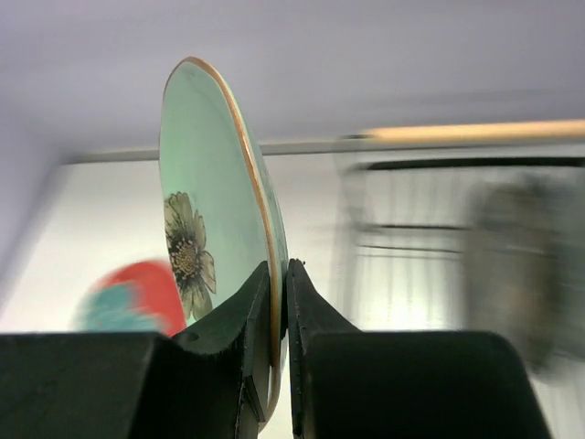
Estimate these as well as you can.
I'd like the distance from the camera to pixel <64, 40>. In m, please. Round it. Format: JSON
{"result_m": 0.57}
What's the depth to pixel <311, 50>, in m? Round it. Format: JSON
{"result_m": 0.51}
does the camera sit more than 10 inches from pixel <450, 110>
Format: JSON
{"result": true}
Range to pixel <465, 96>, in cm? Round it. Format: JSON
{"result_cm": 54}
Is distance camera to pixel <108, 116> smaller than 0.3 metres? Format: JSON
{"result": false}
